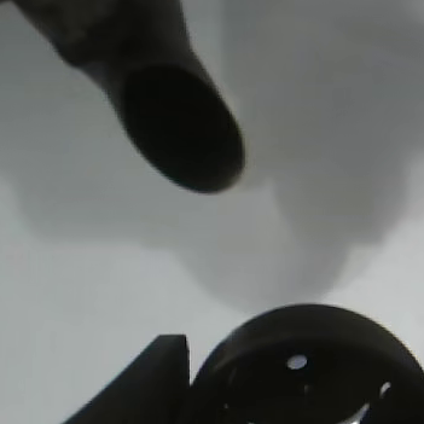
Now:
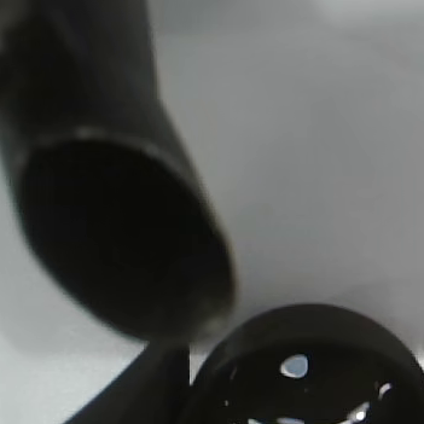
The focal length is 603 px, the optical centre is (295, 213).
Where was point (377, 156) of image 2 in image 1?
[353, 115]
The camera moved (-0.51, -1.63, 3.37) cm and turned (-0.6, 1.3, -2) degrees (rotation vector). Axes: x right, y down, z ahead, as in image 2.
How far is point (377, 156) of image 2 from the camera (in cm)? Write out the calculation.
Same point in image 1: (353, 115)
Lens distortion: small
With the camera's turn undone = (353, 115) rotated by (0.6, -1.3, 2) degrees = (343, 111)
Disparity in y = 111 − 156 = -45 px
Pixels from centre = 111 − 213 = -102 px
Depth = (focal length × move down − pixels from centre × move ahead) / disparity = (603 × (-1.63) − (-102) × 3.37) / (-45) = (-982.89 − (-343.74)) / (-45) = -639.15 / (-45) = 14.2 cm
